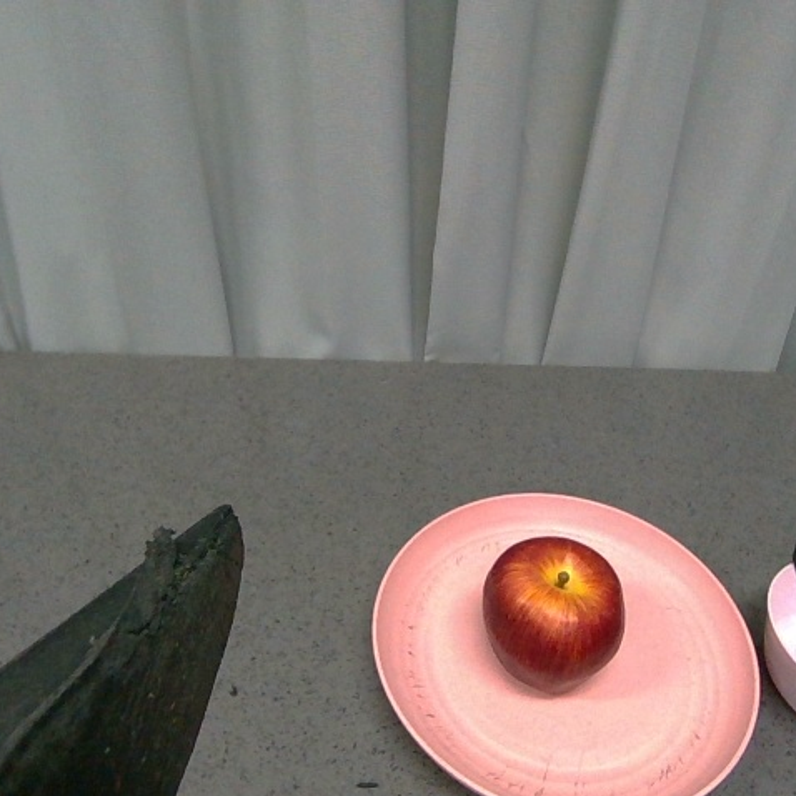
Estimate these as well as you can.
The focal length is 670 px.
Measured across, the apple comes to 77 millimeters.
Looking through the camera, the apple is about 361 millimeters away.
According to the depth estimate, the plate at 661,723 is 369 millimeters from the camera.
